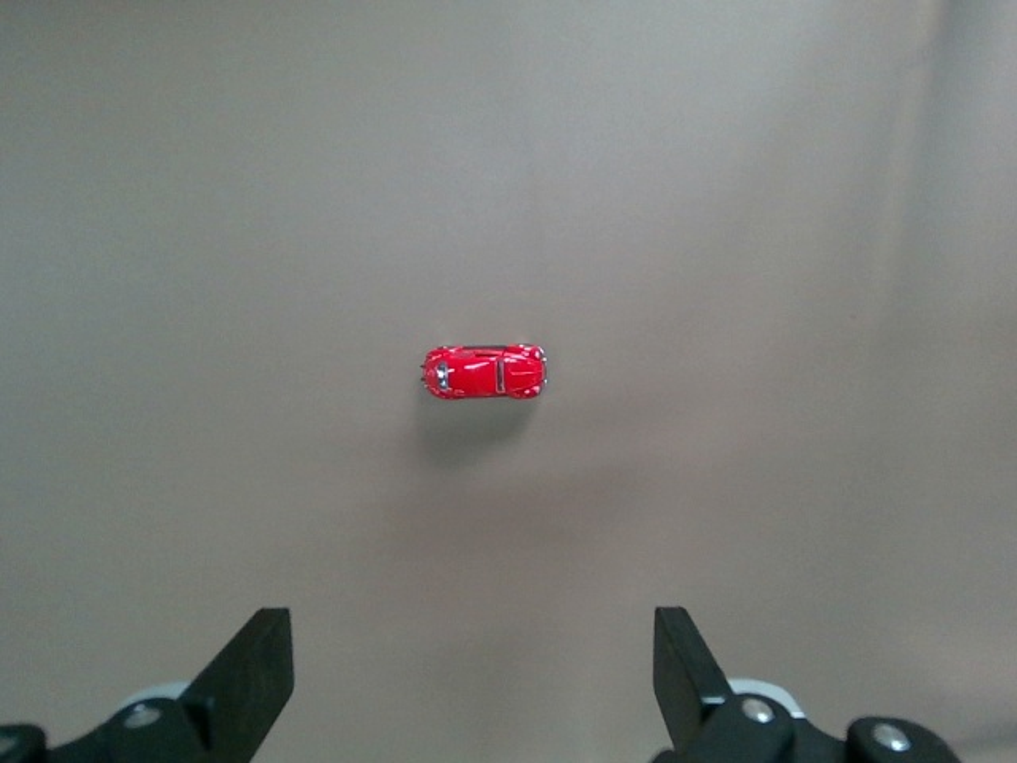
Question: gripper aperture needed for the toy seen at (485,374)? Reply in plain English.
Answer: Somewhere near 43 millimetres.

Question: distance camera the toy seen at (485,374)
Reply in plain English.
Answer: 532 millimetres from the camera.

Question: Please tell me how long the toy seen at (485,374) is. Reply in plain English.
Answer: 107 millimetres end to end.

